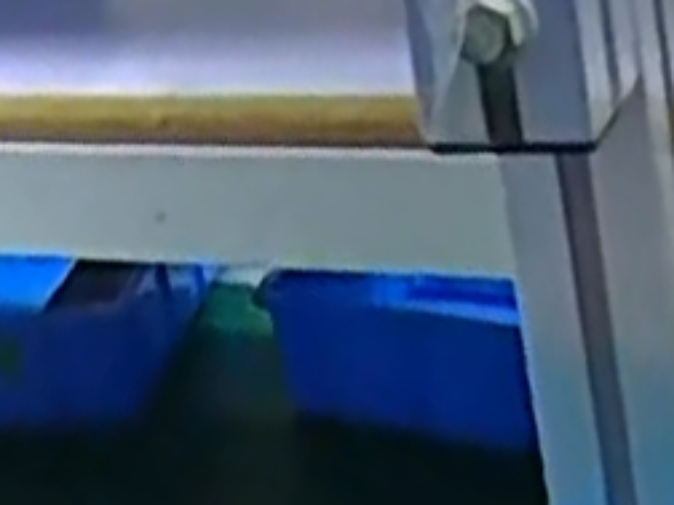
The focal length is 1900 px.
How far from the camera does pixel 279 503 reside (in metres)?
0.88

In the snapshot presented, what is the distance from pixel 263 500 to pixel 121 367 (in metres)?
0.09

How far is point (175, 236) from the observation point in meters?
0.57

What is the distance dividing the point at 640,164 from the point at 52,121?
197 millimetres

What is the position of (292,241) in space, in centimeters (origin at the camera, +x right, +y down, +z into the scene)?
(-1.3, -0.3, 55.2)

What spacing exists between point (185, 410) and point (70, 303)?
0.09 m

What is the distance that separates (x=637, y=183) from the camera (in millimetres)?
478

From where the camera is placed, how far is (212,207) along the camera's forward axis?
1.838 feet

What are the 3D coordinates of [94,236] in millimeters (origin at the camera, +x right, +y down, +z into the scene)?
(-76, -5, 591)

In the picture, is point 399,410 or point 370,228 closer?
point 370,228

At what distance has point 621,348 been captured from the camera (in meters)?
0.49

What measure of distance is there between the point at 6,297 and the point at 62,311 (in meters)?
0.03

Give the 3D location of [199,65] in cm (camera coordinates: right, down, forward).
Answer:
(-5.2, -7.1, 71.5)

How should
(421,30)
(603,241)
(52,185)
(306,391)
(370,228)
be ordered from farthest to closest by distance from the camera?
(306,391), (52,185), (370,228), (603,241), (421,30)

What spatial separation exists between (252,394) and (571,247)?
0.44 m

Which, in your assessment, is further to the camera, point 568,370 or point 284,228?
point 284,228

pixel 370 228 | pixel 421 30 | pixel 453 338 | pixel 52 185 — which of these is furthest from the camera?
pixel 453 338

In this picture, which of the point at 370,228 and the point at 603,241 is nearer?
the point at 603,241

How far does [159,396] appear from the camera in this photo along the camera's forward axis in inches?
37.49

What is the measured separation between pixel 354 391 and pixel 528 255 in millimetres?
341

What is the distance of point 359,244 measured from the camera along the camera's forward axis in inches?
21.06

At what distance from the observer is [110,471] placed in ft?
3.23

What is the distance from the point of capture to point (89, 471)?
39.00 inches
